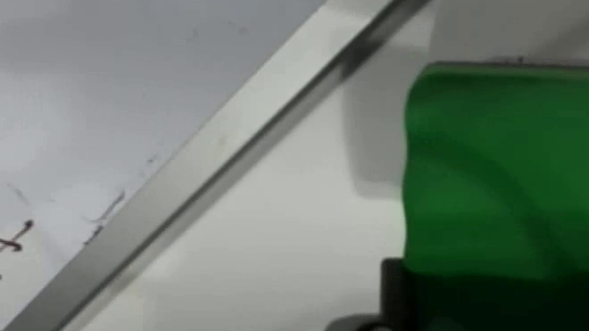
Straight-line distance, the surface at (307, 153) to the surface at (554, 235)?
Answer:
about 3.4 inches
Find the distance between the surface at (19, 102) and the surface at (367, 16).
Answer:
about 4.4 inches
The surface at (371, 282) or the surface at (540, 136): which one is nearer the camera?
Answer:
the surface at (540, 136)
